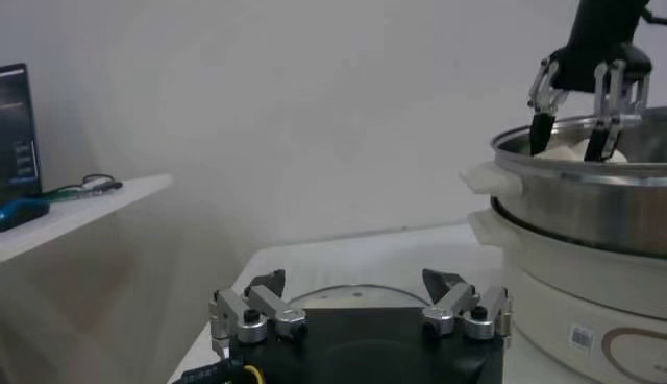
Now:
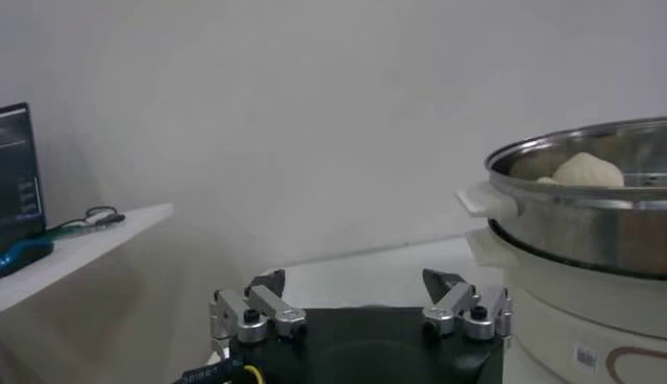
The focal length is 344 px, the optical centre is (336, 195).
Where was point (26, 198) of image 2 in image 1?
[22, 161]
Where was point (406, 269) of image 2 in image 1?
[406, 256]
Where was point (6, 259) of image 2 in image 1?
[2, 214]
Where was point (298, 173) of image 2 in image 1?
[299, 151]
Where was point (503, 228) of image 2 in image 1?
[506, 207]
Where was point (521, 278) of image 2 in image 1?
[521, 258]
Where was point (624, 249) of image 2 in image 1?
[630, 228]
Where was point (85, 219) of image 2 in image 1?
[82, 185]
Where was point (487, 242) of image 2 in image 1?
[489, 222]
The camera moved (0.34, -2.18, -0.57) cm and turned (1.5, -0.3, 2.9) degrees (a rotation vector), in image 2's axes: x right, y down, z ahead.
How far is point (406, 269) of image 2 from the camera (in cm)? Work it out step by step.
Same point in image 1: (406, 256)
Lens distortion: small
Without the rotation = (406, 256) rotated by (-1.5, 0.3, -2.9) degrees = (411, 262)
Disparity in y = 262 - 269 = -7 px, too small to triangulate
Depth ≈ 64.1 cm
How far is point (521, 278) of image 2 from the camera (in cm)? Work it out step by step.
Same point in image 1: (521, 258)
Lens distortion: small
Without the rotation = (521, 258) rotated by (-1.5, 0.3, -2.9) degrees = (527, 258)
Disparity in y = 258 - 278 = -20 px
Pixels from centre = 258 - 195 = 63 px
Depth = (focal length · move down - pixels from centre · move ahead) / disparity = (344 · (-2.18) - 63 · (-0.57)) / (-20) = (-749.92 - (-35.91)) / (-20) = -714.01 / (-20) = 35.7 cm
